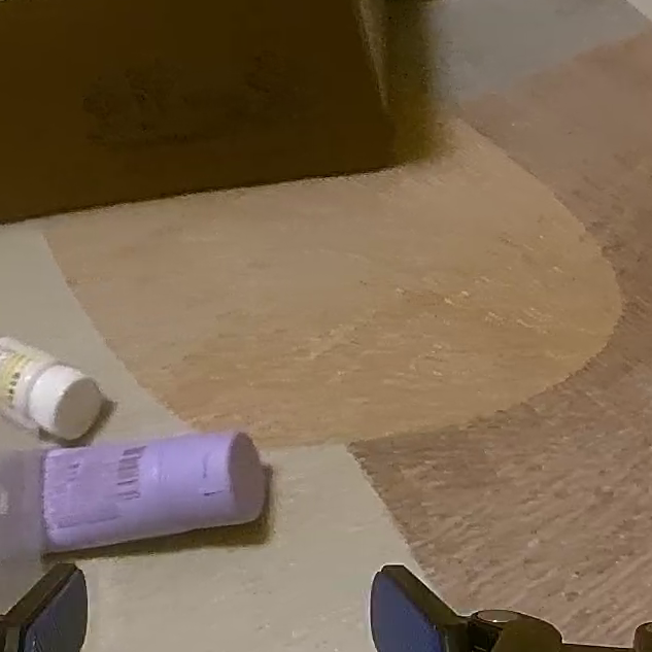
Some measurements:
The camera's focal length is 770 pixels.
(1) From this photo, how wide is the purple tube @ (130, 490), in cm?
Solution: 2.9
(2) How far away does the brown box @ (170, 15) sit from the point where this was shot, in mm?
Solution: 266
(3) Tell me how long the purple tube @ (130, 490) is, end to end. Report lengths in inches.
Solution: 2.9
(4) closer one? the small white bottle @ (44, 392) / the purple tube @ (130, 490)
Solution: purple tube
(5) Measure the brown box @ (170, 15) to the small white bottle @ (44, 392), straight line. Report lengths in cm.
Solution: 14.9
